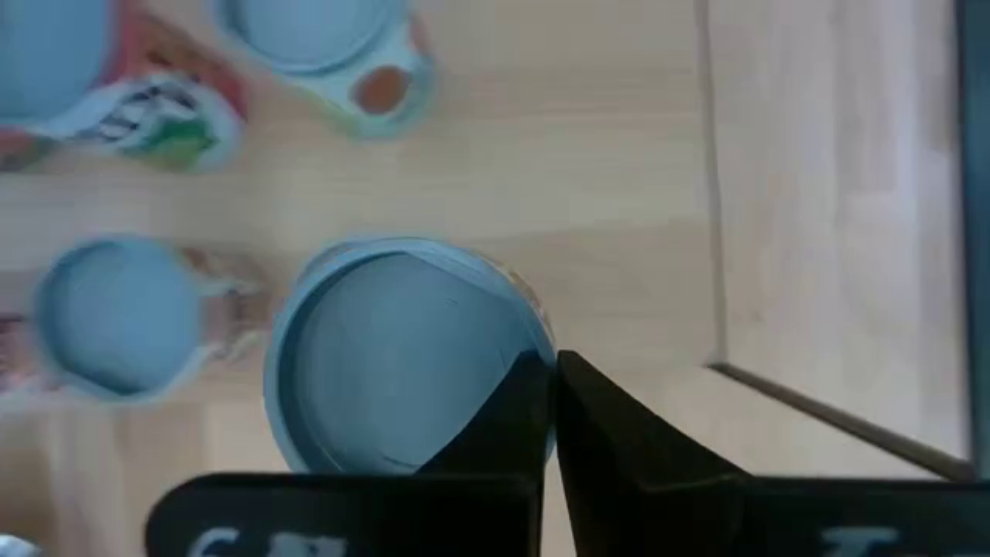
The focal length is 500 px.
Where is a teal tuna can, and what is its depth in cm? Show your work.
Pixel: (410, 319)
Edge pixels: (266, 355), (554, 355)
Apparent size = 554 - 266 = 288 px
True size ≈ 6.2 cm
Depth = focal length * true size / apparent size = 500 * 6.2 / 288 = 10.8 cm
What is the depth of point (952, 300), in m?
0.291
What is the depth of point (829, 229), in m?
0.290
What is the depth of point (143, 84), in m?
0.172
